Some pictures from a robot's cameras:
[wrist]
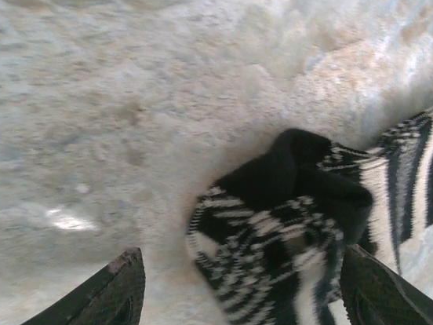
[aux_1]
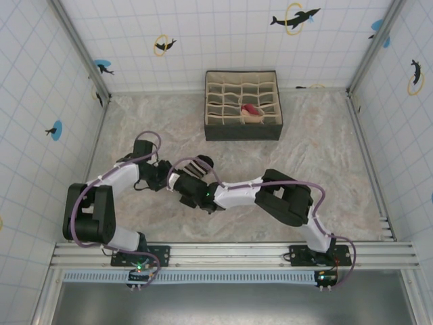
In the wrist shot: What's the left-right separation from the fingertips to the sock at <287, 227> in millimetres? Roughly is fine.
14mm to the right, more or less.
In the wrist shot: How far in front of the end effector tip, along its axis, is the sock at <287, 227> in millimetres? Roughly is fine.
7mm from the fingertips.
